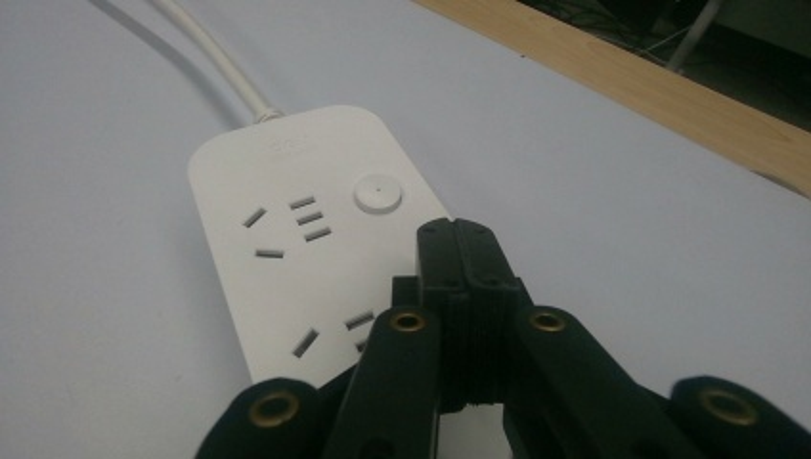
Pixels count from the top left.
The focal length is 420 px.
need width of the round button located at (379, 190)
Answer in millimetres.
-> 14 millimetres
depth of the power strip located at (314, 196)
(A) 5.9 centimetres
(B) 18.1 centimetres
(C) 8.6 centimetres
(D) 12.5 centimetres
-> (D)
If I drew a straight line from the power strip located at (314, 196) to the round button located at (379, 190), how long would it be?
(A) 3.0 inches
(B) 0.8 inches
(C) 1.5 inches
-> (B)
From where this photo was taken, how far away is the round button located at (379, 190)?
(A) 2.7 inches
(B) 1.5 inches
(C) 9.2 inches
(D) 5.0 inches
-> (D)
